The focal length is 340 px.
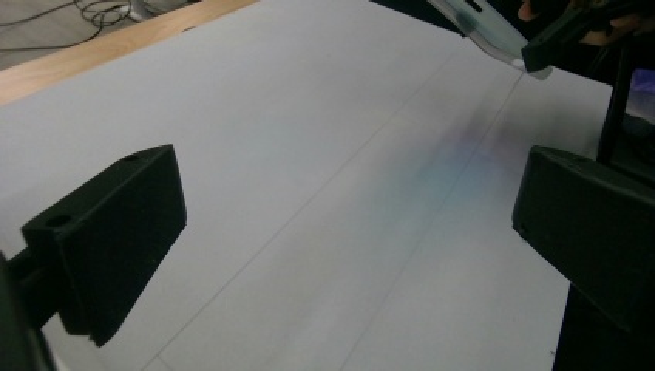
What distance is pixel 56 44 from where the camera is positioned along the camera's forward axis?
67.14 inches

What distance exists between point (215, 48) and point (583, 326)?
46.5cm

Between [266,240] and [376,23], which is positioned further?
[376,23]

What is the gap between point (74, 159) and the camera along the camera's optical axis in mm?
287

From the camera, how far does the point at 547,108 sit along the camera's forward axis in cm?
40.6

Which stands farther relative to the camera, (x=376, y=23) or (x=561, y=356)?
(x=376, y=23)

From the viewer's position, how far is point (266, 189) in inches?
11.25

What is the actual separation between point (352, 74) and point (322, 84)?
4.6 centimetres

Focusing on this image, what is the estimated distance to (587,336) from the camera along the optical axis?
9.00 inches

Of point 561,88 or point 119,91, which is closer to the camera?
point 119,91

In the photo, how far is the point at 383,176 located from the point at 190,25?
396 mm

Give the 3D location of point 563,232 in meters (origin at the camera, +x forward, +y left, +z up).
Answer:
(0.074, -0.053, -0.010)

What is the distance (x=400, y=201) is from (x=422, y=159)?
0.198 ft

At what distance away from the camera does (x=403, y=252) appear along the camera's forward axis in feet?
0.848

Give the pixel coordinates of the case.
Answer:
[495,36]

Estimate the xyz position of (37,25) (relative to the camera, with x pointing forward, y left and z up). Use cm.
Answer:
(180.7, 157.1, 86.9)

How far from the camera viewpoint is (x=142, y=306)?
21.4cm

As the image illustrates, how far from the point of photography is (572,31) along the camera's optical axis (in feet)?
0.706
